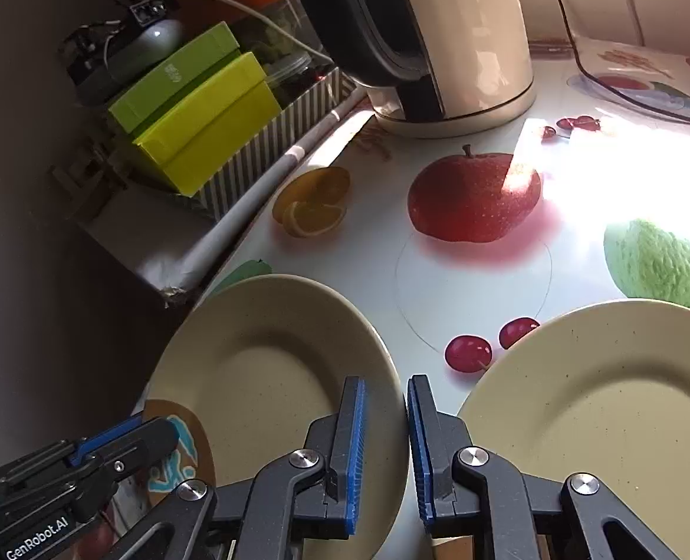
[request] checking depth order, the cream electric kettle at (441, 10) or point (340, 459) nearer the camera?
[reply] point (340, 459)
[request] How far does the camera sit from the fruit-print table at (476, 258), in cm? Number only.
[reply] 17.5
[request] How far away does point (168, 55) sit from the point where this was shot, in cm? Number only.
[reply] 31.0
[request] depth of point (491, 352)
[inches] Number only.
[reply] 5.7
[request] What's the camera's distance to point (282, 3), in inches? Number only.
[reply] 13.0
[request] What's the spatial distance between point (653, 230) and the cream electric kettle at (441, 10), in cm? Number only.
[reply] 17.6
